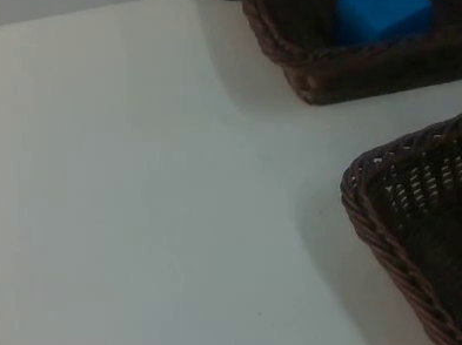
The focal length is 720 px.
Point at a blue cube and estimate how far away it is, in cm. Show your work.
Location: (383, 8)
Opposite edges: (335, 14), (432, 14)
Apparent size = 432 - 335 = 97 px
Real size ≈ 7.0 cm
Distance from the camera = focal length · real size / apparent size = 720 · 7.0 / 97 = 52.0 cm
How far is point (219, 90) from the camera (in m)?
0.577
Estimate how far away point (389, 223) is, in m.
0.473
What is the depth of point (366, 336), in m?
0.459
